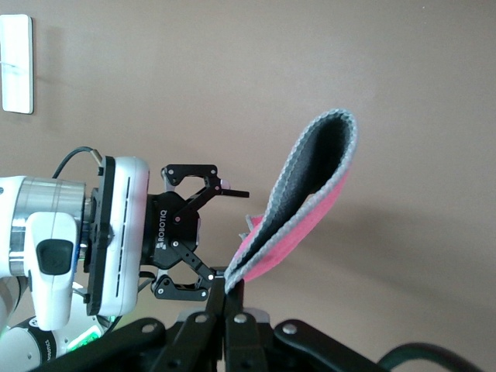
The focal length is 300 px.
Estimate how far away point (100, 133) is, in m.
0.718
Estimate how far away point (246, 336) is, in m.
0.105
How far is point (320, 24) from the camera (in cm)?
51.3
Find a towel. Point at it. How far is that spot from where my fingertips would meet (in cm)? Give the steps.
Where the fingertips would meet: pixel (230, 296), depth ~ 16.4 cm
Towel: pixel (310, 201), depth ~ 15.2 cm
Forward = object depth - fingertip depth = 15.2 - 16.4 = -1.2 cm
Right of the fingertips ~ 4.1 cm
Down from the fingertips ~ -5.2 cm
Distance = sqrt(forward**2 + right**2 + down**2) = sqrt((-1.2)**2 + 4.1**2 + (-5.2)**2) = 6.7 cm
